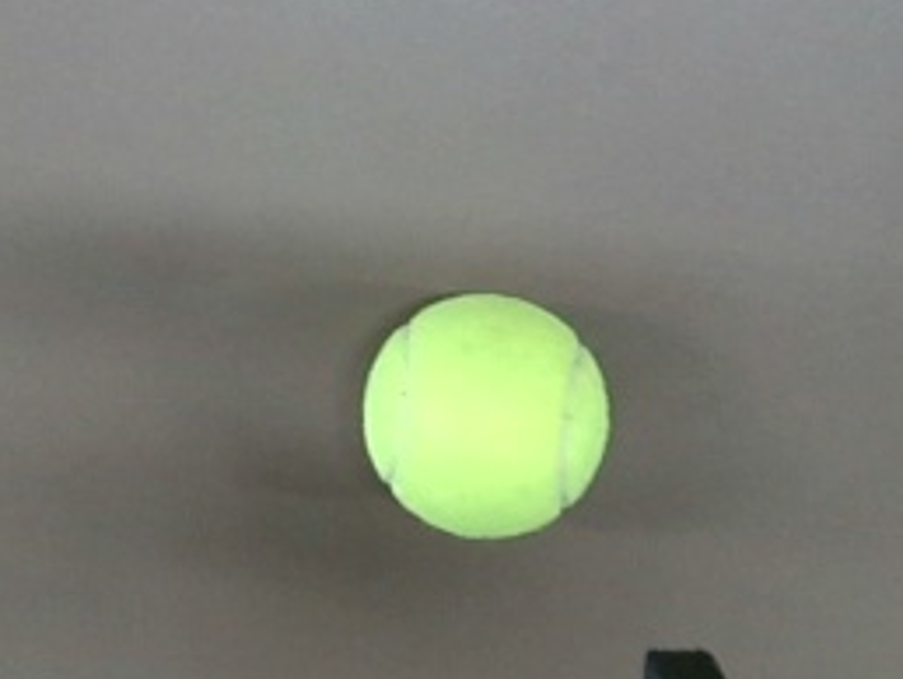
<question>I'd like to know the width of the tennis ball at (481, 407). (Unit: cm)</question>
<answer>About 6.4 cm across.</answer>
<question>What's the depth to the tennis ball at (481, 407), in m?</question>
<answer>0.352 m from the camera.</answer>
